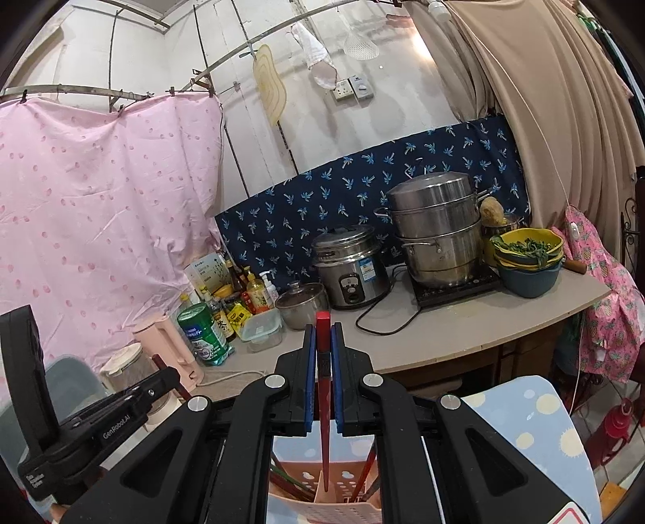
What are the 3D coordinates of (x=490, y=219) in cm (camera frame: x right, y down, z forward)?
(55.7, -17.3, 69.1)

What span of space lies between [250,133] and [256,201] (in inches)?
14.81

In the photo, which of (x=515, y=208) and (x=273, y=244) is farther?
(x=273, y=244)

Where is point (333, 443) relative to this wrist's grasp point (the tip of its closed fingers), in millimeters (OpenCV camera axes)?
(19, 313, 290)

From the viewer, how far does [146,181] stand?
785 millimetres

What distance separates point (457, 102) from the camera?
815 millimetres

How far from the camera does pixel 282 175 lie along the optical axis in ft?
3.721

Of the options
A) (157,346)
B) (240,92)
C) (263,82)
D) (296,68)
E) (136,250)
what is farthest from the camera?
(240,92)

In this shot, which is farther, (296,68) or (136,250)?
(296,68)

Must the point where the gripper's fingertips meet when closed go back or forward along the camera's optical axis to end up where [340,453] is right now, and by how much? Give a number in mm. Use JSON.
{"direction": "forward", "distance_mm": 260}

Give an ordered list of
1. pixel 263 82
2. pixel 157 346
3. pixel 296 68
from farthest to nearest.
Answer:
pixel 296 68
pixel 263 82
pixel 157 346

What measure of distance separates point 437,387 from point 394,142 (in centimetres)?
91.1

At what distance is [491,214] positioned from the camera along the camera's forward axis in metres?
0.682

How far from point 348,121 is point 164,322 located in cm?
107.4

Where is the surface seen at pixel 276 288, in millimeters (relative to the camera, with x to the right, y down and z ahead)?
(-246, 92, 1275)

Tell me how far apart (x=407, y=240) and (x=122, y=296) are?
92.1 cm

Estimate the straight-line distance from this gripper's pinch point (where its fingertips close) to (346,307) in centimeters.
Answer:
75.7

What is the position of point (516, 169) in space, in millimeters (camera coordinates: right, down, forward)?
(771, -407, 717)

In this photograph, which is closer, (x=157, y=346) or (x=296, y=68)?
(x=157, y=346)

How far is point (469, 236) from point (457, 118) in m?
0.693

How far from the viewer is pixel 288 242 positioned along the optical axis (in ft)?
3.804

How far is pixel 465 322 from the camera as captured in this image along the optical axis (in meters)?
0.581

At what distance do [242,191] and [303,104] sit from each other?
1.760 feet

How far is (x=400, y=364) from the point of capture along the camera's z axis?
1.769ft

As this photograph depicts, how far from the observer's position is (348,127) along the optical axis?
100.3 centimetres

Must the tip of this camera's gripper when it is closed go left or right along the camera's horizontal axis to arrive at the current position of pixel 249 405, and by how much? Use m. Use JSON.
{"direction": "left", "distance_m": 0.023}

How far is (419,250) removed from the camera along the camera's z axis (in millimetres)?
686
